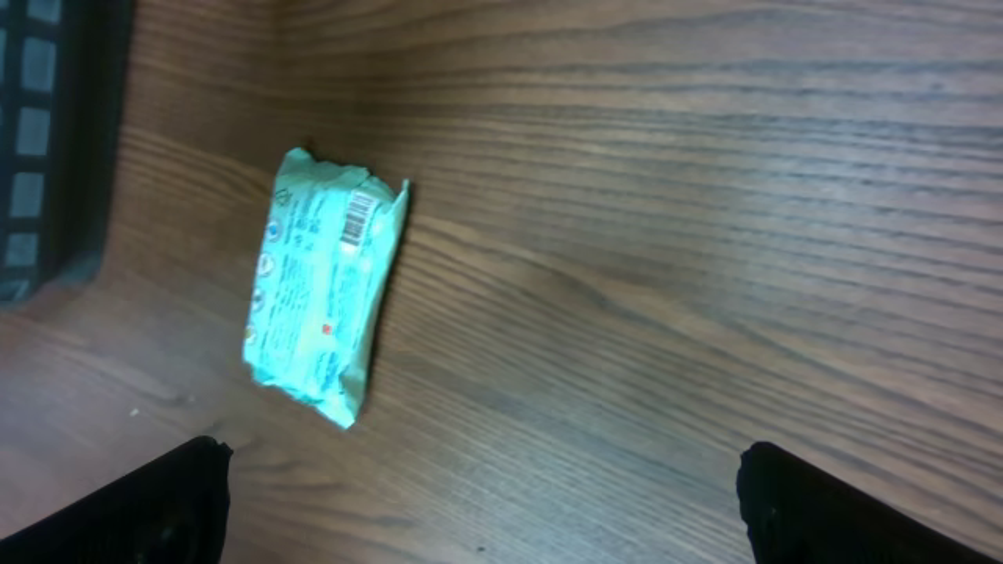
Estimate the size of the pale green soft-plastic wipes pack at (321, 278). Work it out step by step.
Physical span ≈ 12.5 cm
Opposite edges: (294, 396), (347, 166)
Apparent span = sqrt((347 - 294)^2 + (396 - 166)^2) = 236 px
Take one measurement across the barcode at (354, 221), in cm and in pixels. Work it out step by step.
Physical span ≈ 2.6 cm
Opposite edges: (346, 243), (366, 194)
Apparent span = sqrt((366 - 346)^2 + (243 - 194)^2) = 53 px
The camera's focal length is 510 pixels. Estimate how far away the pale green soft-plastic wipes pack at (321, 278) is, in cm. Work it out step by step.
Depth = focal length * physical span / apparent span = 510 * 12.5 / 236 = 27.0 cm
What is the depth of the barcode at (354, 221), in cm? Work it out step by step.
Depth = focal length * physical span / apparent span = 510 * 2.6 / 53 = 25.0 cm
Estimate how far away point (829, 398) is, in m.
0.20
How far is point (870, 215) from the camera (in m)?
0.19
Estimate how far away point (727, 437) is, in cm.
21.6
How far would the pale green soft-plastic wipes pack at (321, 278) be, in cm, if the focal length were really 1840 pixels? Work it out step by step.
Depth = focal length * physical span / apparent span = 1840 * 12.5 / 236 = 97.5 cm
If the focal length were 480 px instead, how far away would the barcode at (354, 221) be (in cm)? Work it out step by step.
Depth = focal length * physical span / apparent span = 480 * 2.6 / 53 = 23.5 cm
